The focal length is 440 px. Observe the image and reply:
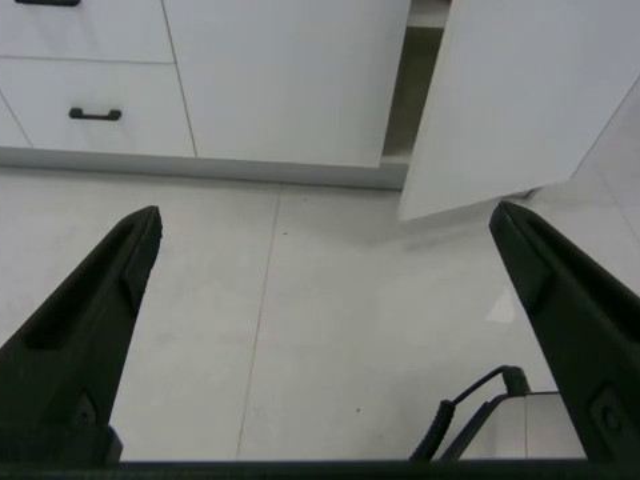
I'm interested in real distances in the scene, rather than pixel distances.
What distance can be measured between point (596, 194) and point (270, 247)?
0.75 m

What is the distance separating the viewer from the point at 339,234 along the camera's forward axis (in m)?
0.88

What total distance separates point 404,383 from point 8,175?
3.165 ft

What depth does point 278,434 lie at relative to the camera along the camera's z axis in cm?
63.4

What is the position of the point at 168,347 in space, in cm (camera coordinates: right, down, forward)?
(-25.2, 17.9, 71.1)

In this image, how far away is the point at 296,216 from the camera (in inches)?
35.78

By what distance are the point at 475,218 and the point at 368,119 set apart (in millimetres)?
328

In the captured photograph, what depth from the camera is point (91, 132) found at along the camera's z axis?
2.755ft

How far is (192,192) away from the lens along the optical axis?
0.94 metres

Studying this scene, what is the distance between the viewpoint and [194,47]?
698 mm

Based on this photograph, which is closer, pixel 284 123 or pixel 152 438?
pixel 152 438

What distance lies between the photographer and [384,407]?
666mm

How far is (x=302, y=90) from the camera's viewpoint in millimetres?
746

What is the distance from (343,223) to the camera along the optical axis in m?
0.90

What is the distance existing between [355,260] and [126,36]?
1.809ft

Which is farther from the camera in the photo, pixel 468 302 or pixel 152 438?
pixel 468 302

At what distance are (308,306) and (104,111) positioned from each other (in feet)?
1.73

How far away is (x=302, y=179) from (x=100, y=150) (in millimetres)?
422

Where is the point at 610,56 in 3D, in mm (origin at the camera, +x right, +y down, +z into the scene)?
(433, -274, 671)

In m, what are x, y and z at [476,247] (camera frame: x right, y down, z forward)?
(0.310, 0.015, 0.878)

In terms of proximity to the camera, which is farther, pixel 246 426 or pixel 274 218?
pixel 274 218
